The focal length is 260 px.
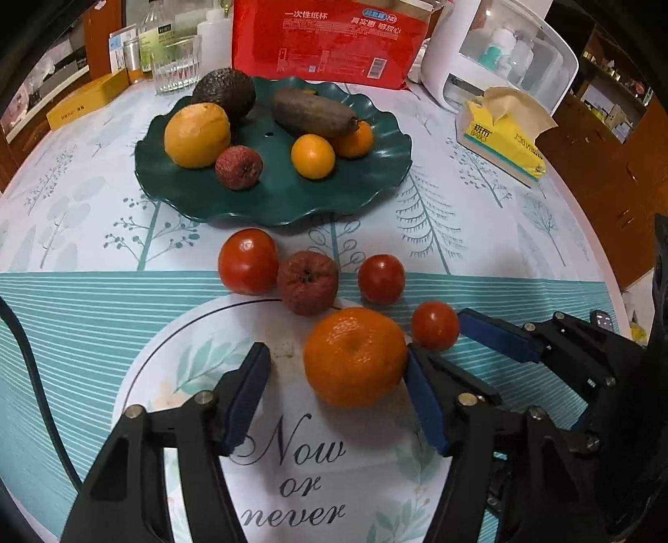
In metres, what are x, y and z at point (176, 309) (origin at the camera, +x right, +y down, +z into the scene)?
(-0.087, 0.014, 0.124)

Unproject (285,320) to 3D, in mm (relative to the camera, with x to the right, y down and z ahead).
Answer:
(-25, 20, 134)

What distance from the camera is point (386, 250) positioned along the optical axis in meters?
0.167

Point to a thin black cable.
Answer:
[29,359]

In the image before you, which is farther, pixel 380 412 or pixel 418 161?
pixel 418 161

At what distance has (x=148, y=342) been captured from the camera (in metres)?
0.112

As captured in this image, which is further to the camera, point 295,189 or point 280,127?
point 280,127

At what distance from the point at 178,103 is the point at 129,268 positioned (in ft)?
0.607

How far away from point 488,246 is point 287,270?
0.176 m

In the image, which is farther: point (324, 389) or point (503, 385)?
point (503, 385)

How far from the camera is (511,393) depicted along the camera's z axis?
136 millimetres

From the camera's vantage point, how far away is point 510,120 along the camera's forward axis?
0.232 meters

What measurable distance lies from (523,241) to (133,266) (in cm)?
33.9

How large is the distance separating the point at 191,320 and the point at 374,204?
0.148 meters

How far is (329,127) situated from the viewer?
0.151 meters

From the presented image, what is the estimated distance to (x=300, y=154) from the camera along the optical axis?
0.522 feet

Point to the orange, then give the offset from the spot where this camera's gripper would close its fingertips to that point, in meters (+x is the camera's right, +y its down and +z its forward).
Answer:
(355, 357), offset (0.009, -0.006, -0.033)

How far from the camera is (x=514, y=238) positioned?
0.687 ft

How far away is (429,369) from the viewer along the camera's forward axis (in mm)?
94
